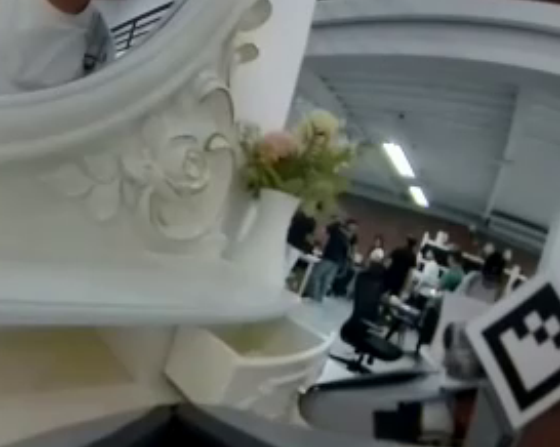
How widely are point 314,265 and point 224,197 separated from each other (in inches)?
193.97

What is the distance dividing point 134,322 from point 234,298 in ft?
0.355

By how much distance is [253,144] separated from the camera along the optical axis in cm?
40.8

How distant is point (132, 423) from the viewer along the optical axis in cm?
7.3

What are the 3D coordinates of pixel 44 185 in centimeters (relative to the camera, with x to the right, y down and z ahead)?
(-17.7, -3.4, 19.2)

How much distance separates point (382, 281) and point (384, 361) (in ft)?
2.532

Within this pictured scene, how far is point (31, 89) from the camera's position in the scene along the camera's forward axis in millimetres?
181

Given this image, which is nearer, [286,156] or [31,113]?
[31,113]

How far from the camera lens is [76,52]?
0.697 feet

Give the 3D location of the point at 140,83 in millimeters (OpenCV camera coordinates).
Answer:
(-109, -123, 234)

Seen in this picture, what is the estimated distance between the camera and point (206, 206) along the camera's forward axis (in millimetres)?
346

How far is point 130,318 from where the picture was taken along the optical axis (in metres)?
0.155

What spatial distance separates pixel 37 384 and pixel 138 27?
31.9 cm

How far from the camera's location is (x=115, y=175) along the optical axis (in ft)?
0.808

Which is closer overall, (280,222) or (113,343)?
(113,343)

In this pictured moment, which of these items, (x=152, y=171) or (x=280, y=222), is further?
(x=280, y=222)

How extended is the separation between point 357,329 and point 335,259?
7.213 feet

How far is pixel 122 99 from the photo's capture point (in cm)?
22.4

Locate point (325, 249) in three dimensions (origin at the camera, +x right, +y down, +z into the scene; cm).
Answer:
(74.0, 41.2, 530.3)

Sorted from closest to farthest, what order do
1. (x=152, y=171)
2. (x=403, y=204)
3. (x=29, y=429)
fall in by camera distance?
(x=29, y=429)
(x=152, y=171)
(x=403, y=204)

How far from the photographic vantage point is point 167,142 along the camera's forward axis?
28.0cm

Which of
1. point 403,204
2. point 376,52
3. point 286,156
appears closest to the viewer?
point 286,156

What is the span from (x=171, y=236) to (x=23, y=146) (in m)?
0.179
